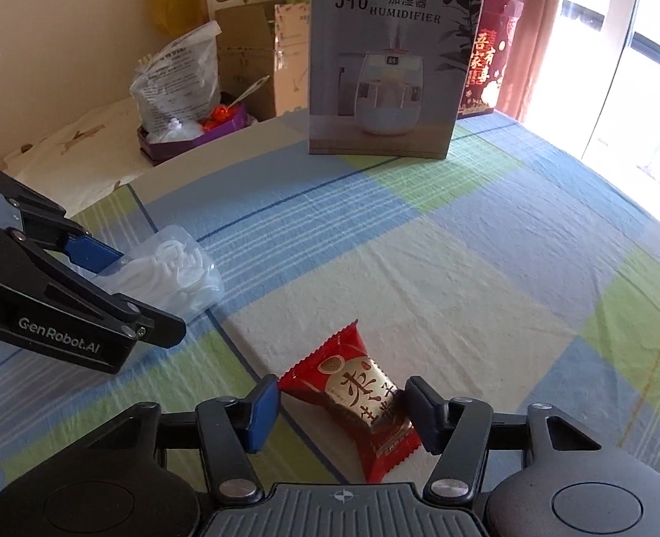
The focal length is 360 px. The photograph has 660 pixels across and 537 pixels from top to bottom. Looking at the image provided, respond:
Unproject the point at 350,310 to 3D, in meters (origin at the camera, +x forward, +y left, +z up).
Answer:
(0.213, -0.012, -0.025)

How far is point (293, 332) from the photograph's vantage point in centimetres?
20.2

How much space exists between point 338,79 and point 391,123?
0.208 ft

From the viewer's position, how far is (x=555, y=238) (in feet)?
0.880

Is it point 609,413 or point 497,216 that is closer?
point 609,413

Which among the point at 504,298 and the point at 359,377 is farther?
the point at 504,298

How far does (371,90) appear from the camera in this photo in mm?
280

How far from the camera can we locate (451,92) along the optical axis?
0.918 ft

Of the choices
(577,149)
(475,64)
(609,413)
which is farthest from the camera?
(577,149)

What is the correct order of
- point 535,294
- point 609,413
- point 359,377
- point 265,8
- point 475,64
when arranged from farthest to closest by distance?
1. point 265,8
2. point 475,64
3. point 535,294
4. point 609,413
5. point 359,377

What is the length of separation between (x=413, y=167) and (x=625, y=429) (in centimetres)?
27.8

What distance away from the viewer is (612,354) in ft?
0.622

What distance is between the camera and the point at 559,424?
72mm

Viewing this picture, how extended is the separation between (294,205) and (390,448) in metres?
0.199

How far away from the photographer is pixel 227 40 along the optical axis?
2.984ft

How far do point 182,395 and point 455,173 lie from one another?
29.2 cm

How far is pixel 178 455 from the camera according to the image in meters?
0.140

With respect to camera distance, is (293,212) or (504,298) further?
(293,212)

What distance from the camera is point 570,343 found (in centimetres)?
19.8

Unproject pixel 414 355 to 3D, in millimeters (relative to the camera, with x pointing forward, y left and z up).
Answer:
(193, -47, -48)

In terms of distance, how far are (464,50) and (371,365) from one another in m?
0.266

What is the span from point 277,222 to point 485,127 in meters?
0.307

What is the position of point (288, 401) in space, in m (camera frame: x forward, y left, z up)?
(0.174, 0.022, -0.067)
